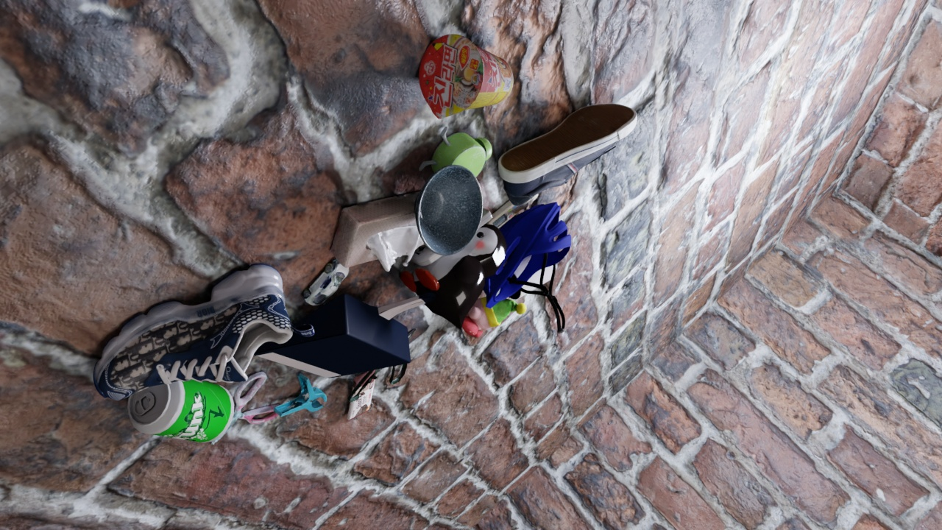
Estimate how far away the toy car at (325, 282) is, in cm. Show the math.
Edges: (342, 264), (308, 304)
Real span parallel to the image plane ≈ 8.1 cm
Apparent span = √((342 - 308)² + (304 - 264)²) = 52 px
Focal length ≈ 680 px
Depth = focal length × real span / apparent span = 680 × 8.1 / 52 = 105.9 cm
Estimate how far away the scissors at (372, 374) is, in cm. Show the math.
Edges: (350, 392), (414, 334)
Real span parallel to the image plane ≈ 17.6 cm
Apparent span = √((414 - 350)² + (392 - 334)²) = 86 px
Depth = focal length × real span / apparent span = 680 × 17.6 / 86 = 139.2 cm
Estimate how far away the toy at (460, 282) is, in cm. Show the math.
Edges: (491, 225), (435, 314)
Real span parallel to the image plane ≈ 18.8 cm
Apparent span = √((491 - 435)² + (314 - 225)²) = 105 px
Depth = focal length × real span / apparent span = 680 × 18.8 / 105 = 121.8 cm
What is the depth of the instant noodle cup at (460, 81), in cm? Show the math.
Edges: (418, 76), (513, 76)
Real span parallel to the image plane ≈ 12.9 cm
Apparent span = 513 - 418 = 95 px
Depth = focal length × real span / apparent span = 680 × 12.9 / 95 = 92.3 cm
